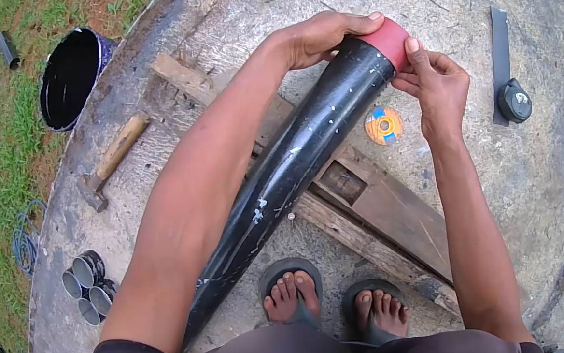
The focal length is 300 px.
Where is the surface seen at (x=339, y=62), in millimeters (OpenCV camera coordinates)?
(62, -134, 324)

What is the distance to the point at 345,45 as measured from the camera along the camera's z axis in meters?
0.322

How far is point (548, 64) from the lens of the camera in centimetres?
35.6

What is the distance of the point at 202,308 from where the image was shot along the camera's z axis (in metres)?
0.378

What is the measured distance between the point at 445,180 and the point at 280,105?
0.758ft

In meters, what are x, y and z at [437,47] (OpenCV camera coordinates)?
(0.241, -0.219, 0.403)

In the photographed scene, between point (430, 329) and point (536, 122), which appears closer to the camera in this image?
point (536, 122)

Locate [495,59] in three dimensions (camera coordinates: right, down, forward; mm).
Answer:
(350, -214, 382)

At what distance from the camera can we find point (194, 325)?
1.251 ft

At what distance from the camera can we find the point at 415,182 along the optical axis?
43.6 cm

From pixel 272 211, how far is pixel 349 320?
0.841 feet

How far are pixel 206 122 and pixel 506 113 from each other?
0.444 metres

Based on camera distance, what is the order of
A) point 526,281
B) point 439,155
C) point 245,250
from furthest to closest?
point 526,281 → point 245,250 → point 439,155

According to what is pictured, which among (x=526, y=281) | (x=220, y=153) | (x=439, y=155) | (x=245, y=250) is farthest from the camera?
(x=526, y=281)

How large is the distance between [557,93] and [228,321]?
77.2cm

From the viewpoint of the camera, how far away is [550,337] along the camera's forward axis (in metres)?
0.395

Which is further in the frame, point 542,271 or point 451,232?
point 542,271

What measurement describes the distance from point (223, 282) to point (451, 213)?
0.299 m

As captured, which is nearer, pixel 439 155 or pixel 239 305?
pixel 439 155

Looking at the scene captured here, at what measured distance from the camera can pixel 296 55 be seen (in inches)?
11.89

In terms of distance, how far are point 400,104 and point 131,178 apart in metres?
0.477

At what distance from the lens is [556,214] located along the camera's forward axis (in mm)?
384

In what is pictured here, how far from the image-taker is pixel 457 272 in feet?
0.957
